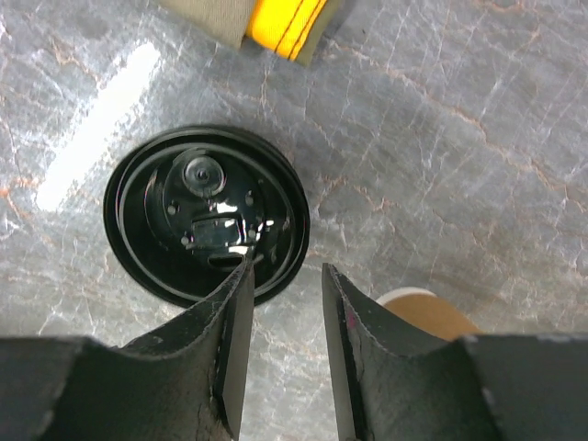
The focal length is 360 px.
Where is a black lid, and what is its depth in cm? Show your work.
Position in the image: (205, 197)
Endpoints: (104, 219), (308, 211)
Apparent size = √((308 - 104)² + (219 - 211)²) = 204 px
Actual size ≈ 8.9 cm
Depth = focal length · actual size / apparent size = 360 · 8.9 / 204 = 15.7 cm
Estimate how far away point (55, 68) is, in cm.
18.0
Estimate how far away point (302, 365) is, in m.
0.253
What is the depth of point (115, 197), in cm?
15.3
